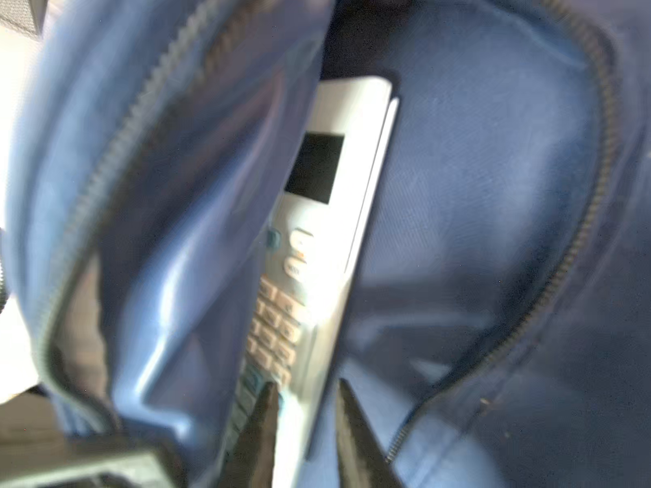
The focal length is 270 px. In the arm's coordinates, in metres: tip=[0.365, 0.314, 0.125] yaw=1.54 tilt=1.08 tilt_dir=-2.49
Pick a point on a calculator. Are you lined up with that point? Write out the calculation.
Calculator: pixel (325, 200)
Going straight down, the gripper lands at: (314, 391)
Error right in the picture ≈ 0.018 m
Error up in the picture ≈ 0.061 m
Picture right, in the arm's axes = (cos(yaw), sin(yaw)) = (cos(1.54), sin(1.54)) = (0.031, 1.000)
Picture up, in the arm's axes = (-sin(yaw), cos(yaw)) = (-1.000, 0.031)
Move = error right × picture right + error up × picture up = 0.018 × (0.031, 1.000) + 0.061 × (-1.000, 0.031) = (-0.060, 0.020) m
Target = tip + move = (0.365, 0.314) + (-0.060, 0.020) = (0.305, 0.334) m
Distance to move = √((-0.060)² + 0.020²) = 0.063 m
Lined up (within 0.02 m)? 0.063 ≥ 0.02, so no
